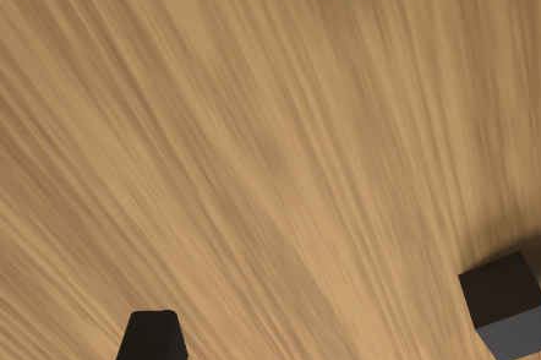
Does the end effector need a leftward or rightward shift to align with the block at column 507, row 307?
Hmm, right.

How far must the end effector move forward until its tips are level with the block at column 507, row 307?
That'd be 5.1 centimetres.

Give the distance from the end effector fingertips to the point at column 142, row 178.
Looks like 10.5 centimetres.

